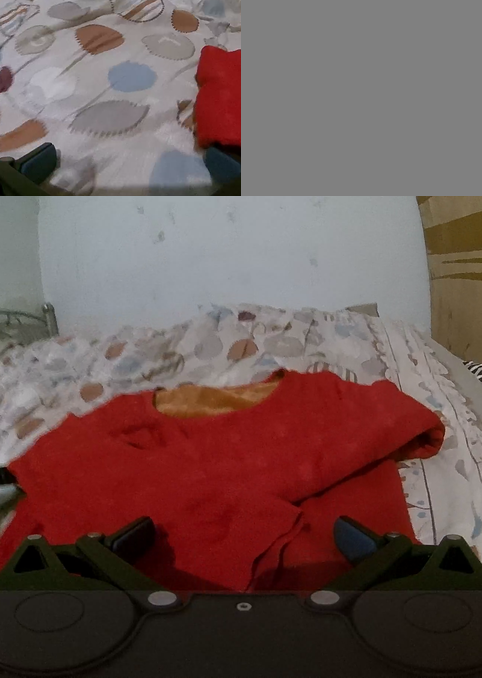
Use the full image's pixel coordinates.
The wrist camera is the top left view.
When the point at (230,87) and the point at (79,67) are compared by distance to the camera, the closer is the point at (230,87).
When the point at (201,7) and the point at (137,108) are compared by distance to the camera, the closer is the point at (137,108).
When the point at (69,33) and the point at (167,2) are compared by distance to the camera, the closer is the point at (69,33).
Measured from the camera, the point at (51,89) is 9.4 in away.
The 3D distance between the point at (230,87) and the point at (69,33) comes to 7.9 in.
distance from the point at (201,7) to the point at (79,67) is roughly 10.2 in
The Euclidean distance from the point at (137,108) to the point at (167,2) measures 9.7 in.
